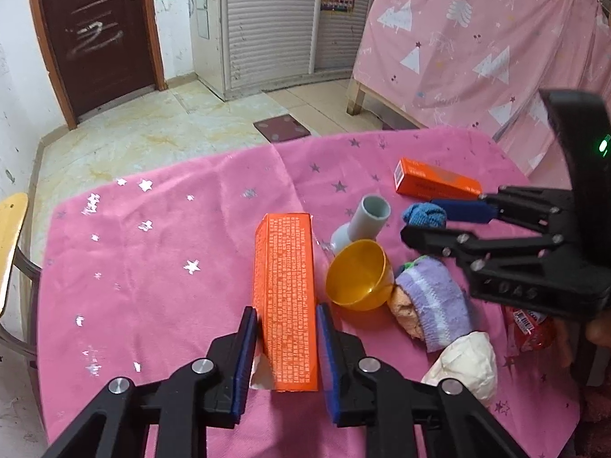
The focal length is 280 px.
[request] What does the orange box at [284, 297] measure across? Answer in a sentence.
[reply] That'd be about 29 mm.
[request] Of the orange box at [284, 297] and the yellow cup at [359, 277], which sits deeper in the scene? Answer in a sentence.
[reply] The yellow cup is the farther one.
